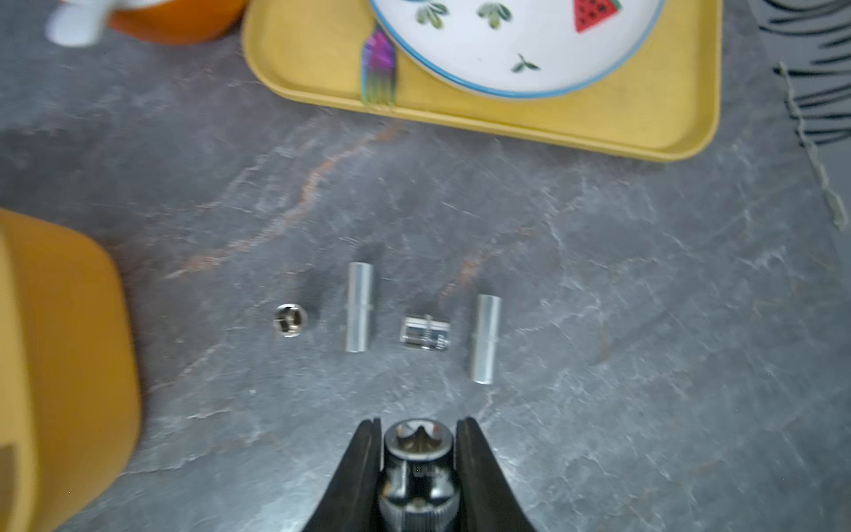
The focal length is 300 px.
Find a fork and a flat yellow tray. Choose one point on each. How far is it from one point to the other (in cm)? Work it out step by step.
Fork: pixel (379, 68), depth ≈ 19.4 cm
Flat yellow tray: pixel (599, 129), depth ≈ 20.1 cm
Gap across the image ≈ 15.2 cm
Depth gap = 20.1 - 19.4 = 0.7 cm
Distance = sqrt(gap across the image^2 + depth gap^2) = sqrt(15.2^2 + 0.7^2) = 15.2 cm
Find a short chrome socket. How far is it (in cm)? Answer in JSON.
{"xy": [418, 466], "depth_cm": 6.9}
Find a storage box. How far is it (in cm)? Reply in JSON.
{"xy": [68, 345], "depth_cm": 13.0}
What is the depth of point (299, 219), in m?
0.189
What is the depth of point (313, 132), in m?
0.195
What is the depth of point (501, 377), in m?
0.185
